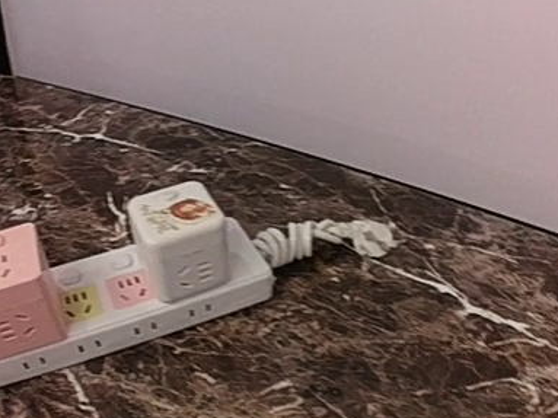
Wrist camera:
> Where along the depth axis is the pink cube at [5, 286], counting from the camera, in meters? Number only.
0.255
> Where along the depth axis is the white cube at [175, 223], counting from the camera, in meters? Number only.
0.311
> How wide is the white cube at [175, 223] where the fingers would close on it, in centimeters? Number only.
5.7
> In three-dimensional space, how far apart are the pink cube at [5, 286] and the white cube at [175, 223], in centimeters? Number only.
11.5
